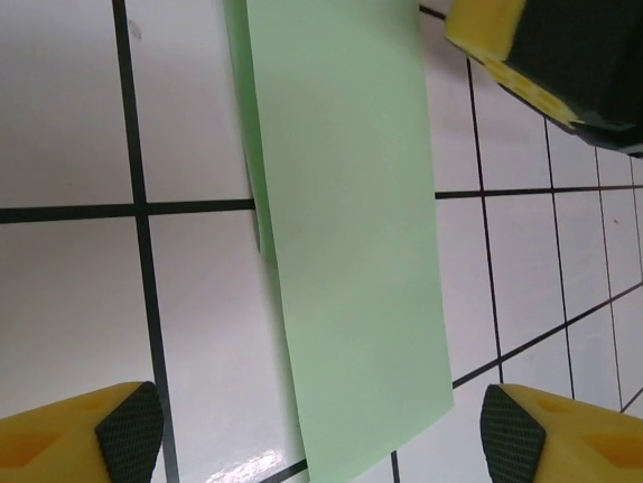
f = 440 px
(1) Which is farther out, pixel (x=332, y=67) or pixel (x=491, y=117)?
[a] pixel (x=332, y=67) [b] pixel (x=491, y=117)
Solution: b
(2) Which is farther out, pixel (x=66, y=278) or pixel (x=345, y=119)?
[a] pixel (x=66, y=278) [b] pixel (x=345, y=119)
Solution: b
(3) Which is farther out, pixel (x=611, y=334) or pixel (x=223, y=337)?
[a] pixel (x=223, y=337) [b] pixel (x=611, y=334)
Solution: b
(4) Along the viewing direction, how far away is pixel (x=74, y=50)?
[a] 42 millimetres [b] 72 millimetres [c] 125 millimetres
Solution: c
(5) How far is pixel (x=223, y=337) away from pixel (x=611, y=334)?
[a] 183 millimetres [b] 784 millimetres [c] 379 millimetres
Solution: c
